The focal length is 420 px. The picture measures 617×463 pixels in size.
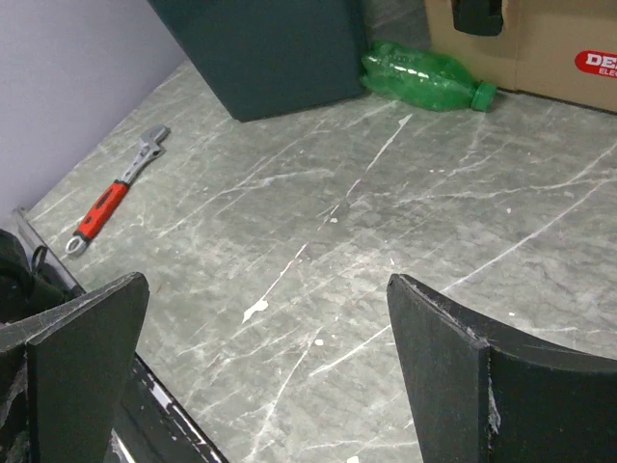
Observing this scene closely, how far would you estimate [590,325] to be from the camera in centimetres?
34.5

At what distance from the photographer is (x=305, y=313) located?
429 mm

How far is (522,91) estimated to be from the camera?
1.630 ft

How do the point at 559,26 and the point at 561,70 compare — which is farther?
the point at 561,70

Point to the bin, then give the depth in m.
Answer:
[272, 43], 0.507 m

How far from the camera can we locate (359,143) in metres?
0.54

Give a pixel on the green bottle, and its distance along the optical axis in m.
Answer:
[425, 77], 0.499 m

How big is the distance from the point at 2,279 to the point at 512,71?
0.60 meters

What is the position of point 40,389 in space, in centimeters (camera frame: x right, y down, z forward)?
(-5.5, 3.2, 8.2)

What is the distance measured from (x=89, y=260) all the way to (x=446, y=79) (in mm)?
529

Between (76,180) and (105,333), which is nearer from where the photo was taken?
(105,333)

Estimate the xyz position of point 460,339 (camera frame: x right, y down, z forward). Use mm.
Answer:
(32, 23, 90)

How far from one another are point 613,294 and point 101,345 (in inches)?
15.31

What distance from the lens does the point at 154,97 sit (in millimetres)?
772

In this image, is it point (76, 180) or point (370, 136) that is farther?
point (76, 180)

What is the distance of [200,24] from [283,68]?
11.5cm

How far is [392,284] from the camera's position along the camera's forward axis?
146 mm

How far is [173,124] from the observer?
2.287 feet

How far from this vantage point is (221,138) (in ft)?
2.08
